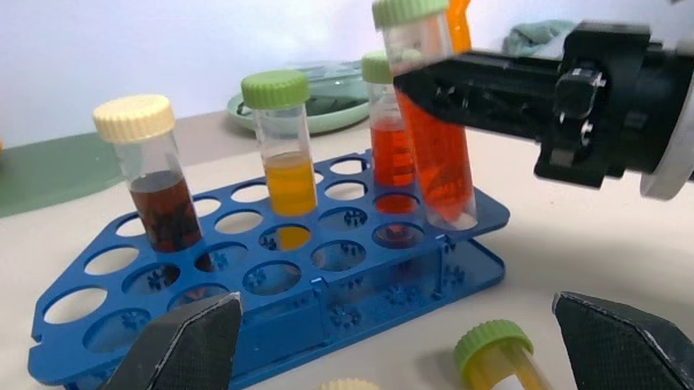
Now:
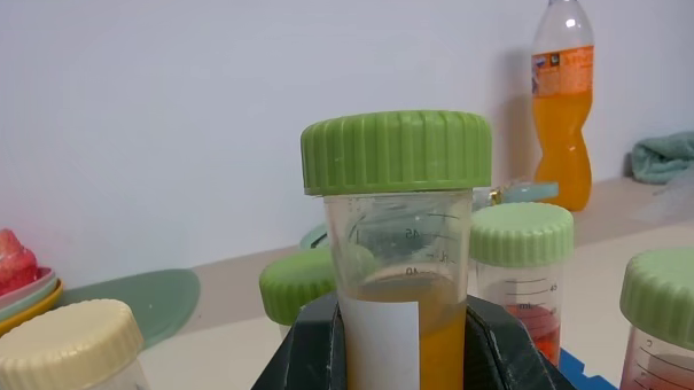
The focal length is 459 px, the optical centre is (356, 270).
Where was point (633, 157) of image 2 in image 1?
[509, 41]
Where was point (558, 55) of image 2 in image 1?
out of view
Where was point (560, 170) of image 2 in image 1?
hidden
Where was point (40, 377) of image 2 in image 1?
[133, 126]
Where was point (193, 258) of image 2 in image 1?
hidden
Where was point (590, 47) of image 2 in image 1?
out of view
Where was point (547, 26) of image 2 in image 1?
out of view
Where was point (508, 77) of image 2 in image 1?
out of view
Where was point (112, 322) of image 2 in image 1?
[162, 102]
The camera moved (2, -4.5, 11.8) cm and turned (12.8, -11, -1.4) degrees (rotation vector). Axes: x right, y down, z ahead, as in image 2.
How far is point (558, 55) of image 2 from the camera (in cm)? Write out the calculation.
In image 1: out of view, so can't triangulate
Depth by eye ≈ 46.4 cm
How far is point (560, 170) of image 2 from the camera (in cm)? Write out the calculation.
In image 1: hidden, so can't triangulate
Depth by eye ≈ 50.6 cm
